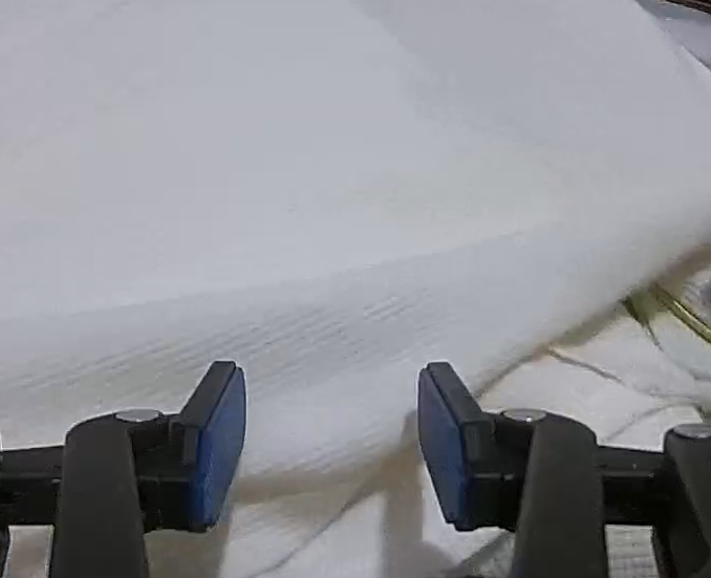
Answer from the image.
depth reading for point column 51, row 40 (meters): 0.310
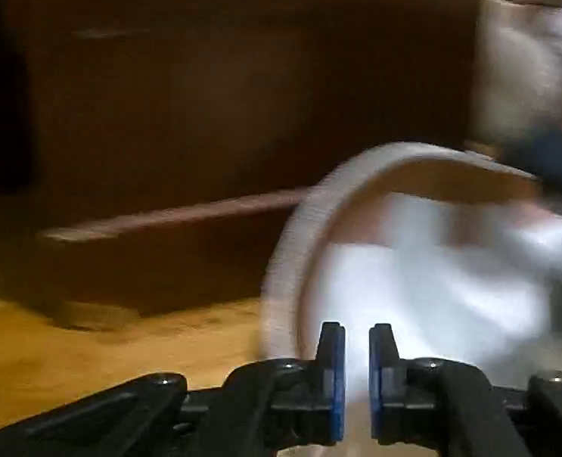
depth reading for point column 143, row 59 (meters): 0.337
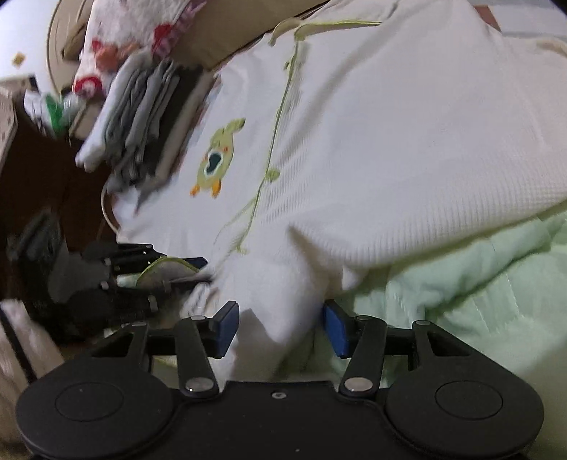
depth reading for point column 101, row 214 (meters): 0.806
